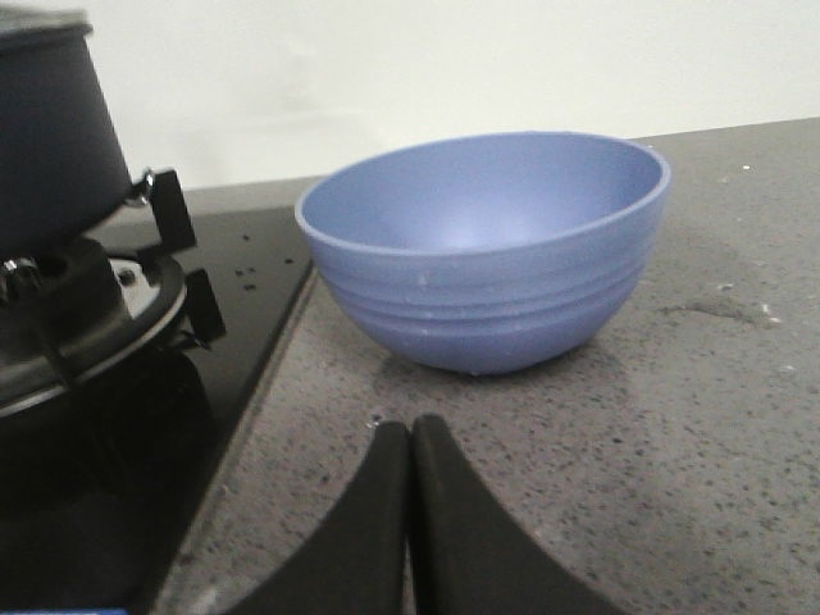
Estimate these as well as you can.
- left/right shift for the light-blue bowl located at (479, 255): 21 mm to the right
- axial distance tip to the light-blue bowl: 87 mm
